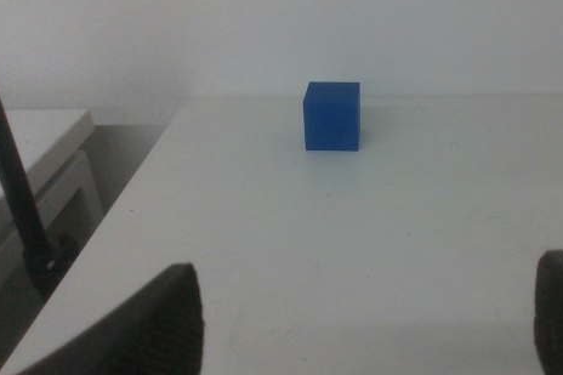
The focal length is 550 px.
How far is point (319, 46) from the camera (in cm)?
62.7
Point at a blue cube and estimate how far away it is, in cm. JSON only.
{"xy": [333, 117], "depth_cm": 51.3}
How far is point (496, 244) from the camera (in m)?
0.404
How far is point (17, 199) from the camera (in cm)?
43.4
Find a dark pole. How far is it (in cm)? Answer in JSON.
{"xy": [3, 157], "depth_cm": 41.3}
